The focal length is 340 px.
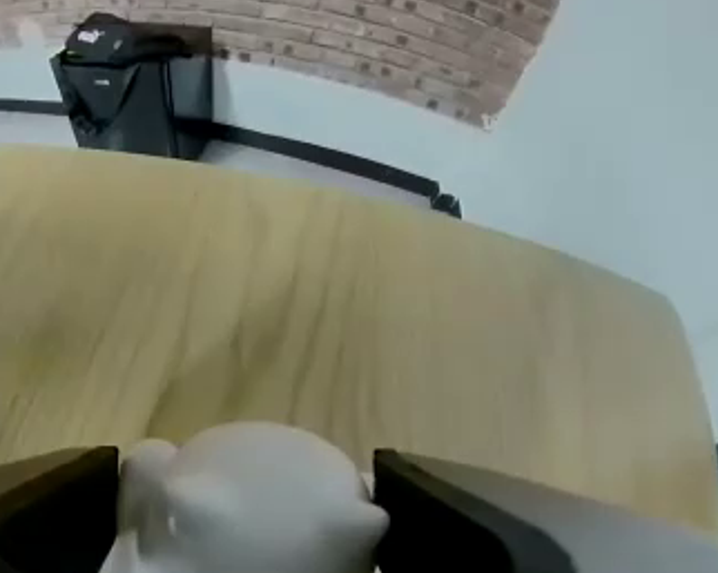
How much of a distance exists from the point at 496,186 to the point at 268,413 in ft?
3.936

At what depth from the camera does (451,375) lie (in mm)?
170

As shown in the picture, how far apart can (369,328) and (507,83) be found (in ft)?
4.357

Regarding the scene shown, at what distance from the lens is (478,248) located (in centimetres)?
22.6

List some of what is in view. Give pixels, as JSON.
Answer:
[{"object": "figurine", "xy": [244, 540]}]

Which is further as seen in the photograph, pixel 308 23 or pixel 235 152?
pixel 235 152

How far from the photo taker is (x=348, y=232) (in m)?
0.196

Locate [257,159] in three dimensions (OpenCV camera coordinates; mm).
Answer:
(-409, -551, 1346)

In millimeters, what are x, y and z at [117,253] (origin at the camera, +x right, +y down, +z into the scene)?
(-120, -18, 139)

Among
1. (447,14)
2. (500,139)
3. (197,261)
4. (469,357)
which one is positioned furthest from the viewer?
(500,139)

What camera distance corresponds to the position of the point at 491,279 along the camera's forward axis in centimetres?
21.5

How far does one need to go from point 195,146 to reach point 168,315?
51.33 inches

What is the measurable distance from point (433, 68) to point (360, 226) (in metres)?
1.205

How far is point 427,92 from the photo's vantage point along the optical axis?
119.0 cm

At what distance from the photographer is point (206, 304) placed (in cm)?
14.3

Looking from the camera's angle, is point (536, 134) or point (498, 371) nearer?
point (498, 371)

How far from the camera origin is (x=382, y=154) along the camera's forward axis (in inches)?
54.94

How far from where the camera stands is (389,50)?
107.9 cm
